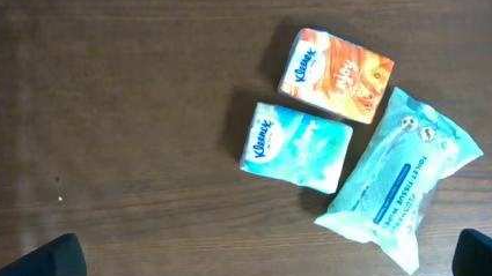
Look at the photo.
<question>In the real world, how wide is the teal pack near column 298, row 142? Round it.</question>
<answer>5 cm</answer>
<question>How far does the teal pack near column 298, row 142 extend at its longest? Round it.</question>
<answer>7 cm</answer>
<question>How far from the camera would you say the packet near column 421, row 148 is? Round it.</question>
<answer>27 cm</answer>
